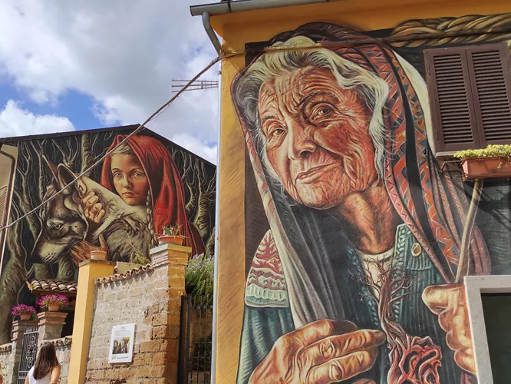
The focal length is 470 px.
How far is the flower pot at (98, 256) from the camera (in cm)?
887.1
